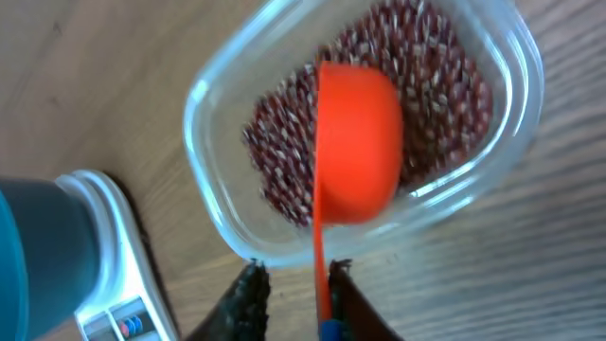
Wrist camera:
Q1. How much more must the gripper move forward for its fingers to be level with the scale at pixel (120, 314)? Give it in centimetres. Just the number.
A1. 15.7

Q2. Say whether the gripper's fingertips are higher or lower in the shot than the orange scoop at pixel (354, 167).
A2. Lower

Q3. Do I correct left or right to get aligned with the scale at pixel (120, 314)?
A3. left

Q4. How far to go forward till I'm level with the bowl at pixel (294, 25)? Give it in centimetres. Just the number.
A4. 9.6

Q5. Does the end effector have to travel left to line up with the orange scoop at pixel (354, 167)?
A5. No

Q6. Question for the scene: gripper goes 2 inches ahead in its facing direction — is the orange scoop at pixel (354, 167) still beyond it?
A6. No

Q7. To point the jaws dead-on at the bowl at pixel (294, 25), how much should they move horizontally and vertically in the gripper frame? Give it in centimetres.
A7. left by 0.4, up by 7.3

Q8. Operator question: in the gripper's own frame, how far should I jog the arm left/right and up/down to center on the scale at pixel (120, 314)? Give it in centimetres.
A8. left by 19.2, down by 20.3

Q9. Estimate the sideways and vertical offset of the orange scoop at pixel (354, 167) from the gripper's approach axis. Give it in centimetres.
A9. right by 2.0, up by 2.5

